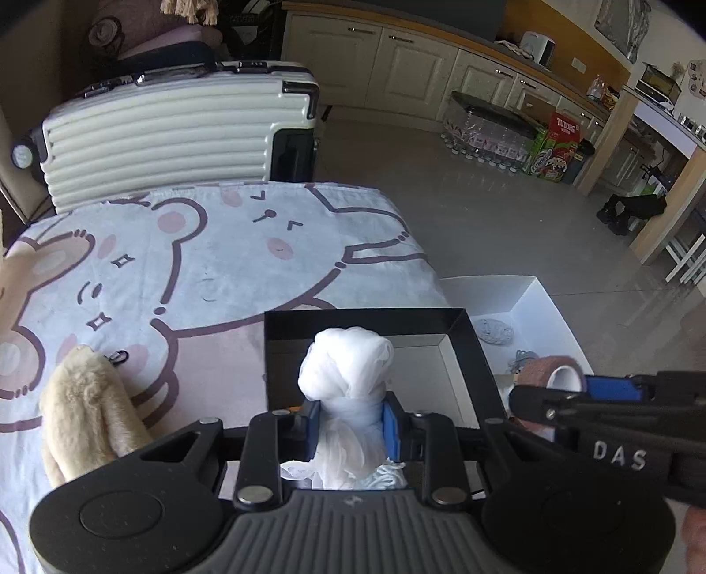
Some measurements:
The depth at the point at (440, 163) is 1129 millimetres.
The distance from the point at (200, 118) to the point at (502, 92) is 1464 millimetres.
Measured from the camera, the point at (510, 539) is 45 millimetres away.
From the look of it, the point at (334, 104) is 1145 millimetres from the camera.
